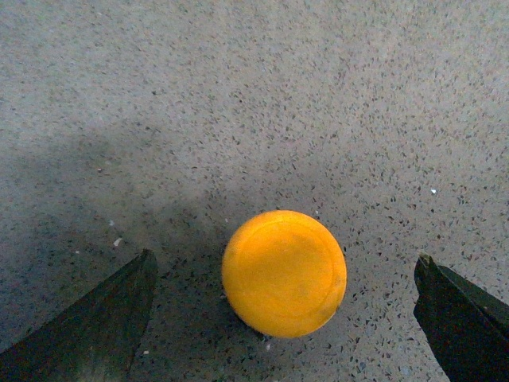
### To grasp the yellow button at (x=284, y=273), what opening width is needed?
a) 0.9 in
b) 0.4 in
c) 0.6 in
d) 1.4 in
d

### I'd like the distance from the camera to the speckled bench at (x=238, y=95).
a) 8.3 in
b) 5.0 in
a

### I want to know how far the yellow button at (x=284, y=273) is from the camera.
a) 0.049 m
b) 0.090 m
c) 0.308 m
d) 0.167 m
b

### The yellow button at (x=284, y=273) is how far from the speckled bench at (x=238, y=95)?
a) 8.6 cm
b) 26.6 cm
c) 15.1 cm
c

